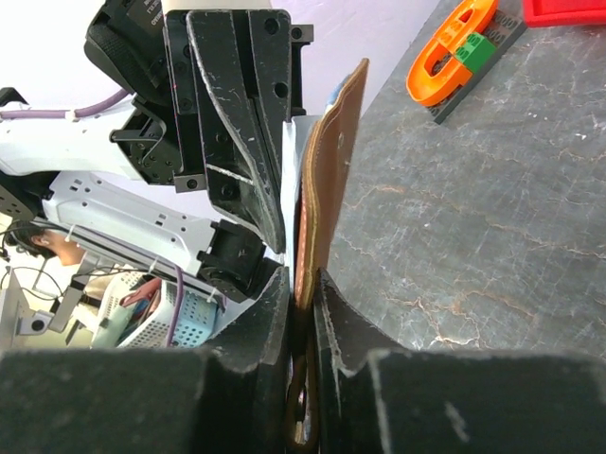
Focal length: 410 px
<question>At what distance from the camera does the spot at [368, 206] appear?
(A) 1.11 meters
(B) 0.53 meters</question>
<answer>B</answer>
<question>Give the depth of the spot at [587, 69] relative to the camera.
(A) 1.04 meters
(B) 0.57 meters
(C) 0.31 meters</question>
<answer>C</answer>
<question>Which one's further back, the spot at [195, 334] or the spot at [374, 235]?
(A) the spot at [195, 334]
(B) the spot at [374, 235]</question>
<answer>A</answer>
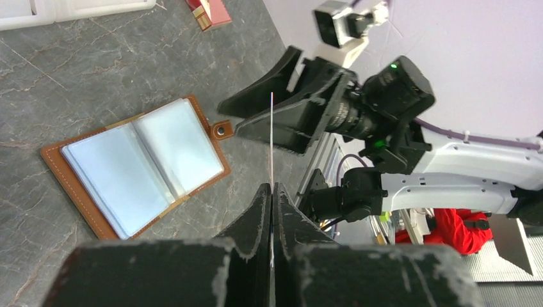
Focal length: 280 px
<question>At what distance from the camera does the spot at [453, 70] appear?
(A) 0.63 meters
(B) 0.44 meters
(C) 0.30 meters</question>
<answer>A</answer>
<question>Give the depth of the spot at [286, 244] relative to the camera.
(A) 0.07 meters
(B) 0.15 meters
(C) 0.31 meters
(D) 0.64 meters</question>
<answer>A</answer>
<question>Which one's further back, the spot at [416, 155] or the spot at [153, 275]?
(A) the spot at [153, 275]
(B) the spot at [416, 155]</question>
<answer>B</answer>
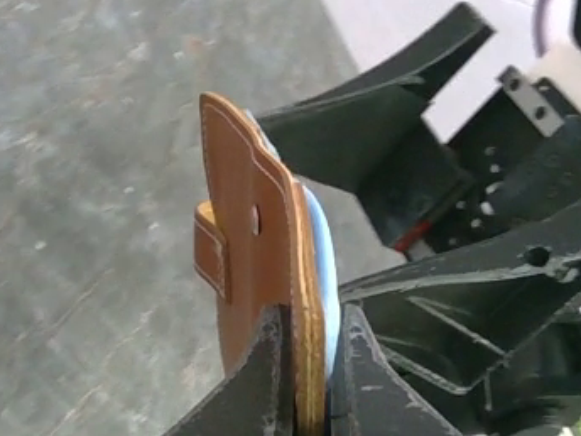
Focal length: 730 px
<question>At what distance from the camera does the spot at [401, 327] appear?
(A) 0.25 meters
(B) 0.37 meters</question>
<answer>A</answer>
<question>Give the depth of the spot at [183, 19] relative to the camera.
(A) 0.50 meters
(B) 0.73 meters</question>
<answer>A</answer>
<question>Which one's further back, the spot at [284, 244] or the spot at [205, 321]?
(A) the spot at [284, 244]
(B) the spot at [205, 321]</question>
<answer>B</answer>
